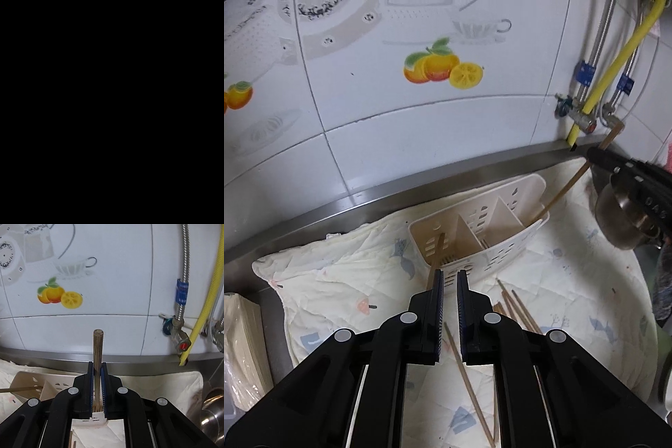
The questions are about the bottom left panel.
1. The point at (185,256) is it farther from camera than the caddy at pixel (28,379)?
nope
2. whether the point at (119,322) is farther from the viewer than the point at (78,262)
yep
3. Is the point at (126,226) at a shallower depth than the point at (137,364)?
yep
4. Given 12 cm, is the point at (38,242) nearer the camera than that?
nope
5. How far away from the viewer does the point at (159,378) sit?
32.5 cm
6. Judging from the image, how far is the caddy at pixel (28,379) from the point at (185,256)?
38.3 cm
